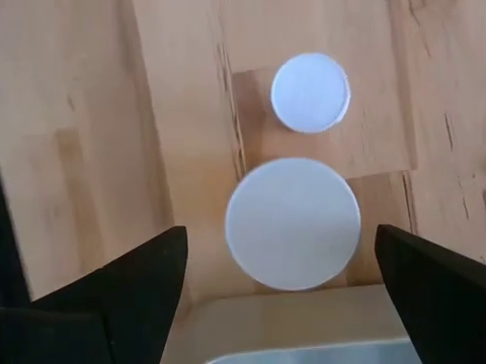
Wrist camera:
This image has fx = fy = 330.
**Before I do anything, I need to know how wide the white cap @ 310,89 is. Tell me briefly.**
Just about 2.5 cm.

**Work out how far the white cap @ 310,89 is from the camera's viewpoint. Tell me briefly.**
10.5 cm, roughly.

